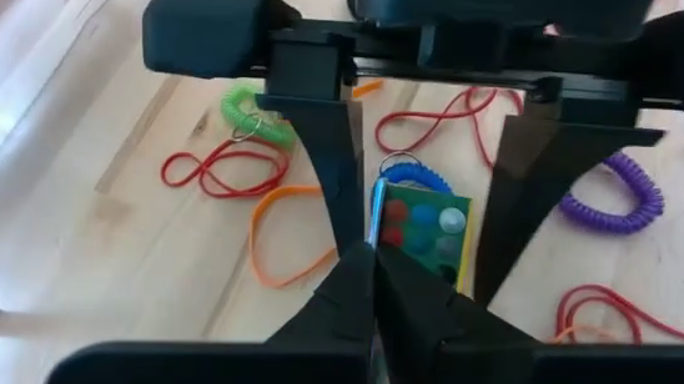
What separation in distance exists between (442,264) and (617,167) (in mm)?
160

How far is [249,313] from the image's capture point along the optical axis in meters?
0.223

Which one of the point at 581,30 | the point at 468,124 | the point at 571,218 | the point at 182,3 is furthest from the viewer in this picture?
the point at 468,124

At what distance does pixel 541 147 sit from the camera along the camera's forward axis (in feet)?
0.401

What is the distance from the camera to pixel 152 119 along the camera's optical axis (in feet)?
0.918

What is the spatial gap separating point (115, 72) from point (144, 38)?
0.218 metres

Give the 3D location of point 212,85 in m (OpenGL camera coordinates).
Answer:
(-0.092, 0.076, -0.283)

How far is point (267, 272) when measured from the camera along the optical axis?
23.0cm

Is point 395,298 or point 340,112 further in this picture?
point 340,112

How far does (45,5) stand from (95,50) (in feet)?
0.271

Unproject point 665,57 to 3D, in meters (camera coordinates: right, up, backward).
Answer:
(0.089, 0.037, -0.111)

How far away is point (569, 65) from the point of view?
0.126m

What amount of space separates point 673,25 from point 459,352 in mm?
111

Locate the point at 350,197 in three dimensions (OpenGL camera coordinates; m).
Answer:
(0.003, -0.002, -0.139)

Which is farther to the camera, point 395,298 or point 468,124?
point 468,124

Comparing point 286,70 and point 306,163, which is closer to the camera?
point 286,70

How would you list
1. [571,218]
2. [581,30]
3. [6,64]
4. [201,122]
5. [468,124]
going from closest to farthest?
[581,30] < [571,218] < [468,124] < [201,122] < [6,64]

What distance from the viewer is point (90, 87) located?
0.979 ft

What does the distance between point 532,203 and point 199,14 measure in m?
0.117

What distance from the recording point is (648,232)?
210mm

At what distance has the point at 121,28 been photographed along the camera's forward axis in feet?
1.039

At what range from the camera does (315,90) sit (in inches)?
4.86

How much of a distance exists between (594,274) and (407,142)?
4.79 inches
